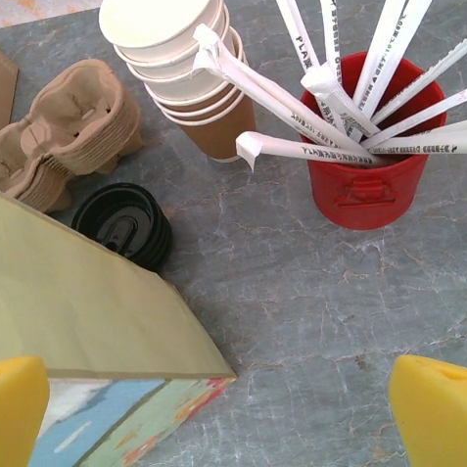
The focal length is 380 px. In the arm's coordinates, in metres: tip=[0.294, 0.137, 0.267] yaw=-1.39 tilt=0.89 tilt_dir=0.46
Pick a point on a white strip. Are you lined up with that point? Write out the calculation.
White strip: at (396, 105)
Going straight down, the gripper lands at: (316, 381)
Gap right in the image ≈ 0.083 m
Gap up in the image ≈ 0.184 m
Image right, in the arm's axes = (cos(yaw), sin(yaw)) = (cos(-1.39), sin(-1.39)) = (0.180, -0.984)
Image up, in the arm's axes = (-sin(yaw), cos(yaw)) = (0.984, 0.180)
Move = gap right × image right + gap up × image up = 0.083 × (0.180, -0.984) + 0.184 × (0.984, 0.180) = (0.196, -0.049) m
New position = tip + move = (0.294, 0.137) + (0.196, -0.049) = (0.490, 0.088) m
Distance to move = √(0.196² + (-0.049)²) = 0.202 m
Lined up (within 0.02 m)? 0.202 ≥ 0.02, so no
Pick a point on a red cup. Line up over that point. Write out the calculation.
Red cup: at (359, 198)
Going straight down, the gripper lands at: (316, 381)
Gap right in the image ≈ 0.050 m
Gap up in the image ≈ 0.123 m
Image right, in the arm's axes = (cos(yaw), sin(yaw)) = (cos(-1.39), sin(-1.39)) = (0.180, -0.984)
Image up, in the arm's axes = (-sin(yaw), cos(yaw)) = (0.984, 0.180)
Move = gap right × image right + gap up × image up = 0.050 × (0.180, -0.984) + 0.123 × (0.984, 0.180) = (0.130, -0.027) m
New position = tip + move = (0.294, 0.137) + (0.130, -0.027) = (0.424, 0.110) m
Distance to move = √(0.130² + (-0.027)²) = 0.133 m
Lined up already (within 0.02 m)? 0.133 ≥ 0.02, so no
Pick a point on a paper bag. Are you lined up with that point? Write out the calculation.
Paper bag: at (23, 286)
Going straight down, the gripper lands at: (316, 381)
Gap right in the image ≈ -0.089 m
Gap up in the image ≈ 0.034 m
Image right, in the arm's axes = (cos(yaw), sin(yaw)) = (cos(-1.39), sin(-1.39)) = (0.180, -0.984)
Image up, in the arm's axes = (-sin(yaw), cos(yaw)) = (0.984, 0.180)
Move = gap right × image right + gap up × image up = -0.089 × (0.180, -0.984) + 0.034 × (0.984, 0.180) = (0.017, 0.094) m
New position = tip + move = (0.294, 0.137) + (0.017, 0.094) = (0.311, 0.231) m
Distance to move = √(0.017² + 0.094²) = 0.096 m
Lined up (within 0.02 m)? 0.096 ≥ 0.02, so no
